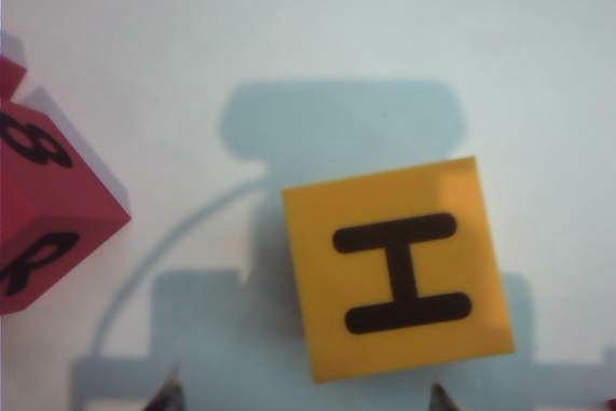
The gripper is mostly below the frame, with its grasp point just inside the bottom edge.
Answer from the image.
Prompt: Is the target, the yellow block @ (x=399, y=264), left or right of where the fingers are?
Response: Going by the photo, right.

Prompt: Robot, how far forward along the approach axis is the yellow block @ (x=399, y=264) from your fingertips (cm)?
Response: About 3.4 centimetres along the axis.

